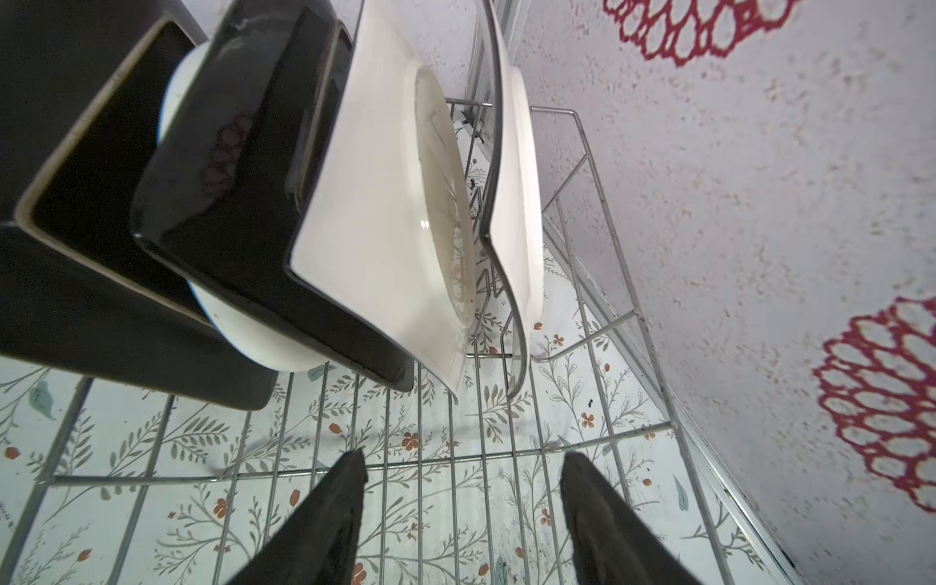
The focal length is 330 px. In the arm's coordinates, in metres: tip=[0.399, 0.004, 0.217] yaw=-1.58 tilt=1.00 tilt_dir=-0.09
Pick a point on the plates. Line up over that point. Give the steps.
Plates: at (374, 203)
Spot straight below the gripper: (429, 482)
Error right in the image ≈ -0.034 m
Error up in the image ≈ 0.084 m
Image right, in the arm's axes = (cos(yaw), sin(yaw)) = (cos(-1.58), sin(-1.58)) = (-0.009, -1.000)
Image up, in the arm's axes = (-sin(yaw), cos(yaw)) = (1.000, -0.009)
Move = error right × image right + error up × image up = -0.034 × (-0.009, -1.000) + 0.084 × (1.000, -0.009) = (0.084, 0.033) m
New position = tip + move = (0.399, 0.004) + (0.084, 0.033) = (0.483, 0.037) m
Distance to move = √(0.084² + 0.033²) = 0.090 m
Lined up already (within 0.02 m)? 0.090 ≥ 0.02, so no
